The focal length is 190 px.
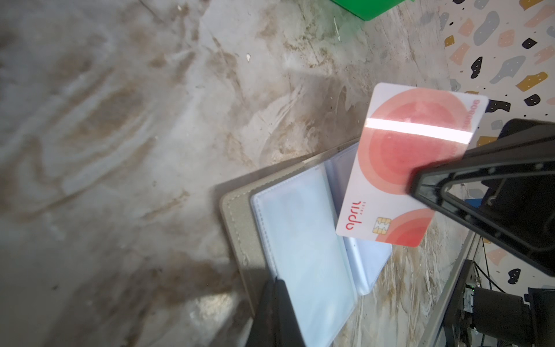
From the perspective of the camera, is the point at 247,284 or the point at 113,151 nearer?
the point at 113,151

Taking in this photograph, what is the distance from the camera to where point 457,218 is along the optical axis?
4.24 inches

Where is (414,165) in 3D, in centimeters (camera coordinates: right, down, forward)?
(7.7, -0.8, 10.7)

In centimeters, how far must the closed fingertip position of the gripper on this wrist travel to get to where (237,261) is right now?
2.3

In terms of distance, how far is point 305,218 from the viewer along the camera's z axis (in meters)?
0.12

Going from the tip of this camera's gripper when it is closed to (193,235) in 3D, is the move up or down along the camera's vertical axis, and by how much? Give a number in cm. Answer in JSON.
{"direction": "up", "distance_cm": 2.9}

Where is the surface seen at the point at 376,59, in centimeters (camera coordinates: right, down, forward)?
(11.3, -12.6, 21.5)

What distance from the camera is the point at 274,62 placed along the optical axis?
0.400ft

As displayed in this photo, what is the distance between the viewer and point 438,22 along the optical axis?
0.45 metres

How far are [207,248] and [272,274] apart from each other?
0.114ft

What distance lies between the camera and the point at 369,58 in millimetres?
206

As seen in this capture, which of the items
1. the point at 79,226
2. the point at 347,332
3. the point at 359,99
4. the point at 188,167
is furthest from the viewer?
the point at 359,99

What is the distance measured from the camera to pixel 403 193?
11.4cm

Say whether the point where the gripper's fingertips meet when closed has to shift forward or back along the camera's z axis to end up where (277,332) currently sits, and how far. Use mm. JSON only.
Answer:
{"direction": "back", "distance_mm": 29}

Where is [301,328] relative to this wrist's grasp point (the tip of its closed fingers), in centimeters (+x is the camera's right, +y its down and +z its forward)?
(1.5, 2.3, 1.2)

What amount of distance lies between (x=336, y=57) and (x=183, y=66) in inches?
5.20

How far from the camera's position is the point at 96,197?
0.216ft

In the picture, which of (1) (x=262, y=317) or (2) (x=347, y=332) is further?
(2) (x=347, y=332)

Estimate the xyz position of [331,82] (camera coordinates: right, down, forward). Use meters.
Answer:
(0.047, -0.076, 0.158)

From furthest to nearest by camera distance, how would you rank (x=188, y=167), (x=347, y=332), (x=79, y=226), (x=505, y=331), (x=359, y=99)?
1. (x=505, y=331)
2. (x=359, y=99)
3. (x=347, y=332)
4. (x=188, y=167)
5. (x=79, y=226)

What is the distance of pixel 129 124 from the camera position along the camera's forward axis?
73 mm

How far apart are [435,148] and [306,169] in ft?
0.23

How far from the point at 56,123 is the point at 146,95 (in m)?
0.03

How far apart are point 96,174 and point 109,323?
0.05 meters

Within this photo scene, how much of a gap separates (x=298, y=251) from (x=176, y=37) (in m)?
0.11

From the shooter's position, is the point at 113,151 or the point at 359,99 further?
the point at 359,99

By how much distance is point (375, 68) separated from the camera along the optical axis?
213 mm
